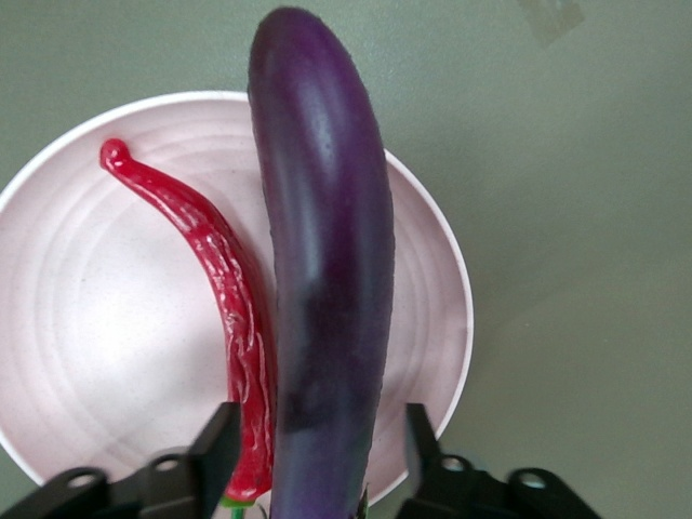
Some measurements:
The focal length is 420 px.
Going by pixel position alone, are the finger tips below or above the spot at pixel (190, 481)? Above
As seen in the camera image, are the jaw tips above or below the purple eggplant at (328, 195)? Below
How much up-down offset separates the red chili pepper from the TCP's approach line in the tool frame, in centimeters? Up: 6.1 cm
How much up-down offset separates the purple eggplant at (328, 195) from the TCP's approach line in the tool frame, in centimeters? Up: 8.5 cm
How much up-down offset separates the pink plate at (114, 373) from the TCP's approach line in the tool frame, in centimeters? Up: 1.2 cm
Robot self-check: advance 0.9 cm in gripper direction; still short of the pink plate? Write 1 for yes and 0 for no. 1
